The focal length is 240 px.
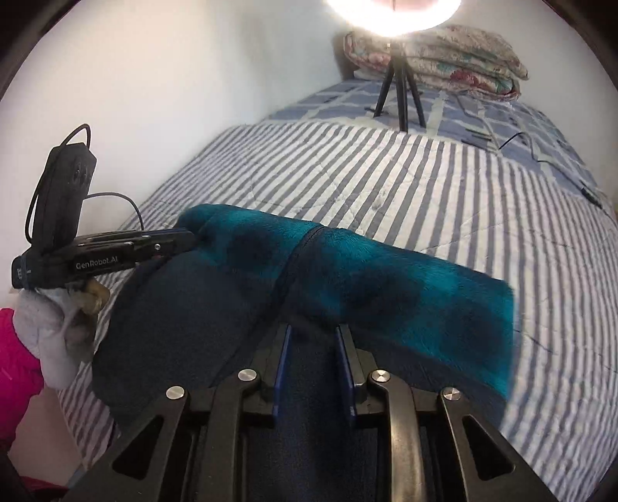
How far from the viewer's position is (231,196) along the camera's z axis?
1.065ft

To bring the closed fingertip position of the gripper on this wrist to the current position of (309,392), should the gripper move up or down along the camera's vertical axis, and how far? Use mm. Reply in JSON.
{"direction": "down", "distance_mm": 23}

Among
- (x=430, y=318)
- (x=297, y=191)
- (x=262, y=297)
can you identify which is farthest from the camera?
(x=297, y=191)

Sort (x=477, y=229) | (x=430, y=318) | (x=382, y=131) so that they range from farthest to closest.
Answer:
(x=382, y=131) > (x=477, y=229) > (x=430, y=318)

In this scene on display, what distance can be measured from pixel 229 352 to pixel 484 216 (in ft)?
0.950

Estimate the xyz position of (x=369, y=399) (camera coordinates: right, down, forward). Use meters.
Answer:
(0.019, 0.043, 0.065)

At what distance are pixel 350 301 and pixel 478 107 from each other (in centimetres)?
82.7

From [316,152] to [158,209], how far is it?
304mm

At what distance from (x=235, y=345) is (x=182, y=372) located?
0.040 metres

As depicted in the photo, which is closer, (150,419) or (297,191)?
(150,419)

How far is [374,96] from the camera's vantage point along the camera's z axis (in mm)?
543

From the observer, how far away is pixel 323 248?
0.429 feet

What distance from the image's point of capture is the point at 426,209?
0.242 m

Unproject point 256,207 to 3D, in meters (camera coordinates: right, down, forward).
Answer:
(-0.071, -0.075, 0.294)

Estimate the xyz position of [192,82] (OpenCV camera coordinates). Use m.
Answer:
(-0.277, -0.425, 0.371)

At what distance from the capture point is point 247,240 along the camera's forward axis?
0.146m

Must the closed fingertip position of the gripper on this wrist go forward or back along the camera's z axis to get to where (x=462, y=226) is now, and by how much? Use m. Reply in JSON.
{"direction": "forward", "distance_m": 0.089}

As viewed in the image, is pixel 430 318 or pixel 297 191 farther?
pixel 297 191

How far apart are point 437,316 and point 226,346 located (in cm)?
11.1

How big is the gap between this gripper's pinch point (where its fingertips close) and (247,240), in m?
0.069

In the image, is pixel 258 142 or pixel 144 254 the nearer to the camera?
pixel 144 254

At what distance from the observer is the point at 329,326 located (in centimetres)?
11.6

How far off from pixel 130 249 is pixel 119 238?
1.7cm

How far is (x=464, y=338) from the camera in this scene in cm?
9.4

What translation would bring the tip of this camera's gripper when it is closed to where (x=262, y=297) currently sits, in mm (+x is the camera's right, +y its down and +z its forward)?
(-29, -18, 1)

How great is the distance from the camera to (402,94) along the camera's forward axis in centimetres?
33.1

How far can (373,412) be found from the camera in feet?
0.197
